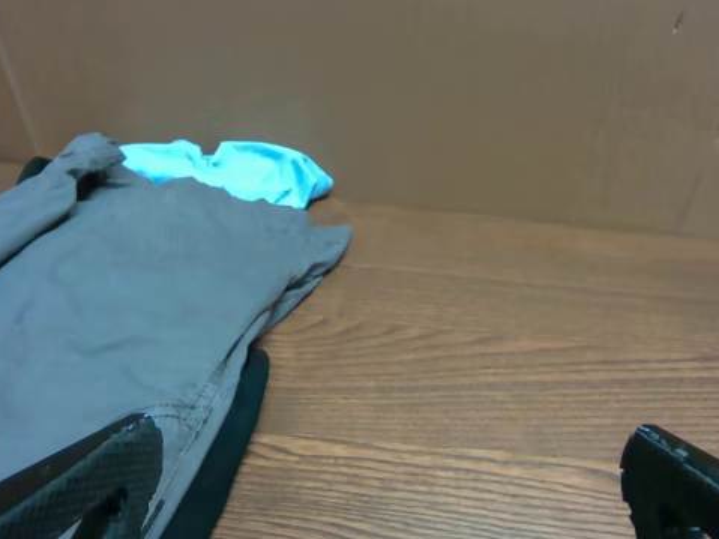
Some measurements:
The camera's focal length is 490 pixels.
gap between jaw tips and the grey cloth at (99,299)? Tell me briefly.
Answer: Around 11.2 inches to the grey cloth.
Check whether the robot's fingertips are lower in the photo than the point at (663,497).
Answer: No.
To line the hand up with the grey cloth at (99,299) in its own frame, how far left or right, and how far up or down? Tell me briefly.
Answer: Shift 7.4 inches left and 3.1 inches down.
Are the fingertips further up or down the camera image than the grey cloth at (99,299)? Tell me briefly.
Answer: In the camera image, the fingertips appear further down.
